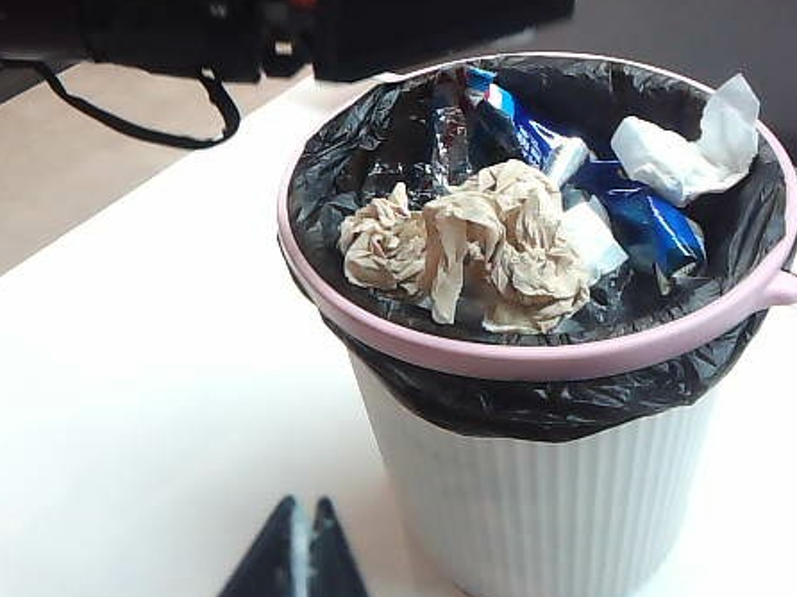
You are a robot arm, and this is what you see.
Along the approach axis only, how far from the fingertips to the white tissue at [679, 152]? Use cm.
Around 28.9 centimetres forward.
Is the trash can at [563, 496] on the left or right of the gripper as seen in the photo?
Right!
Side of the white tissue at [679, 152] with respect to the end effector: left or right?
Right, as far as I can tell.
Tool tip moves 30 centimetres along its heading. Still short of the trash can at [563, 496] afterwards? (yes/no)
no
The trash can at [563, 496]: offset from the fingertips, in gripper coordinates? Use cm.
Move 9.4 centimetres right, 24.6 centimetres down and 19.4 centimetres forward.
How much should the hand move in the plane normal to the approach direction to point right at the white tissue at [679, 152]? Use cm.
Move 15.1 centimetres right and 11.1 centimetres down.
